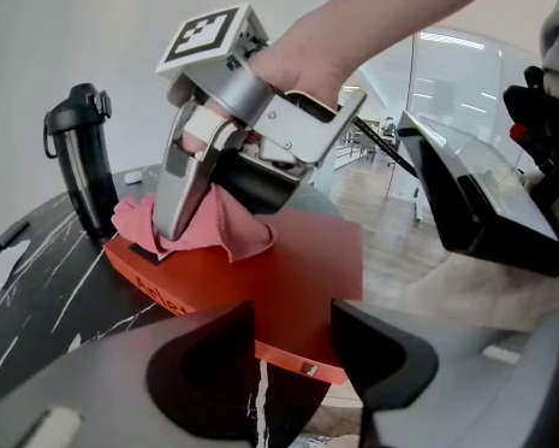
The point at (271, 379) and the point at (196, 100): which is further from the camera? point at (196, 100)
Checking: how far is the cloth from my camera right now (mm)? A rough figure will do. Just the number. 149
